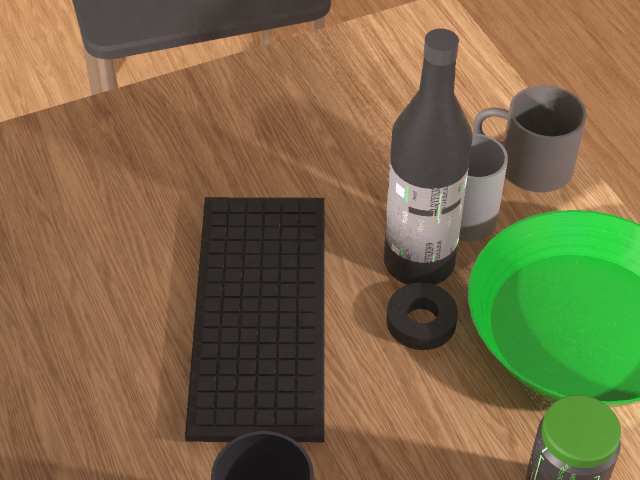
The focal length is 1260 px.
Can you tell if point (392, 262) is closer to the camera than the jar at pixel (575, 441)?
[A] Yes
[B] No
[B] No
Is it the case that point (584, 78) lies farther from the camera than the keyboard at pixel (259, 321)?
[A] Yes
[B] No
[A] Yes
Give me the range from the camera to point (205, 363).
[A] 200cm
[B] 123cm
[B] 123cm
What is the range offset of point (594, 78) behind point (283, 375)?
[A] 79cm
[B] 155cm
[B] 155cm
